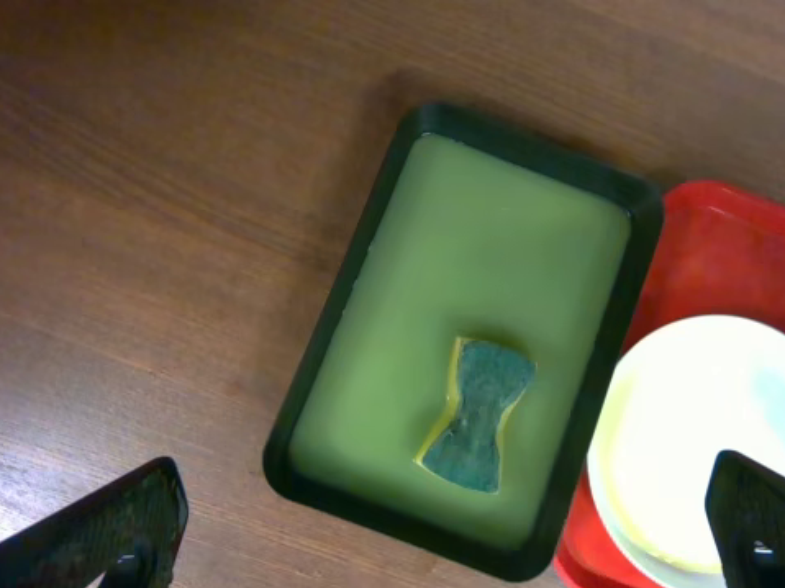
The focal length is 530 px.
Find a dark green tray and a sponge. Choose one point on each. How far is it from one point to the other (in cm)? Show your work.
Dark green tray: pixel (458, 123), depth ~ 37.0 cm
Sponge: pixel (490, 369), depth ~ 35.8 cm
Offset in the image plane ~ 17.1 cm
Depth offset = 37.0 - 35.8 = 1.2 cm
Straight-line distance = sqrt(offset in the image plane**2 + depth offset**2) = sqrt(17.1**2 + 1.2**2) = 17.1 cm
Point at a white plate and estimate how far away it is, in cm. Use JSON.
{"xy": [720, 387], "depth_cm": 37.7}
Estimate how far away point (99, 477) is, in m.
0.344
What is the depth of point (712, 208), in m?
0.396
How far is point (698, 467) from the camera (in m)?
0.369
